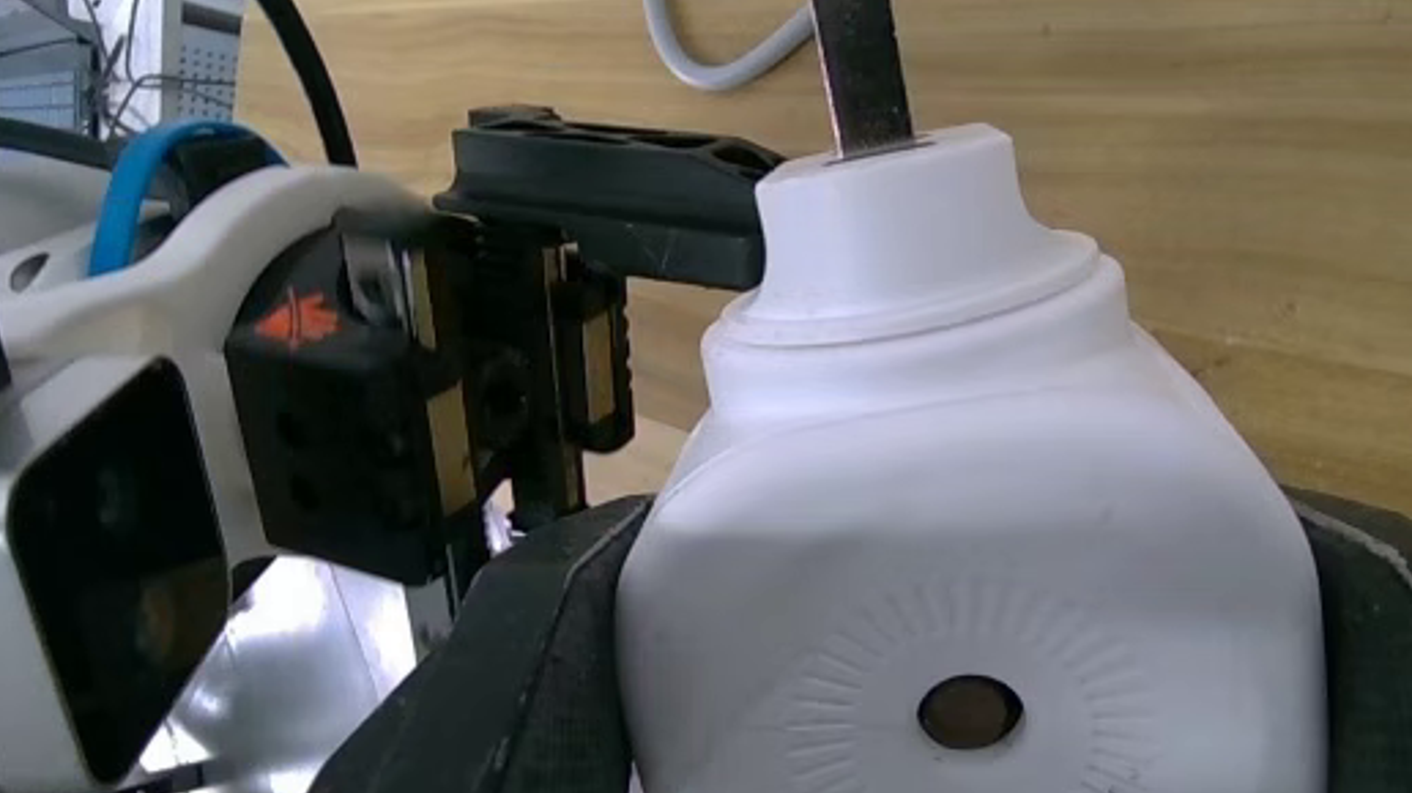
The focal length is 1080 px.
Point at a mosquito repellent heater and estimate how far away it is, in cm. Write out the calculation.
Location: (972, 684)
Edge pixels: (654, 507), (1251, 451)
Apparent size = √((1251 - 654)² + (507 - 451)²) = 600 px
Physical size ≈ 4.6 cm
Depth = focal length × physical size / apparent size = 1080 × 4.6 / 600 = 8.3 cm
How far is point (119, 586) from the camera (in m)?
0.120
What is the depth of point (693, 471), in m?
0.086
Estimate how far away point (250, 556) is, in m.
0.148
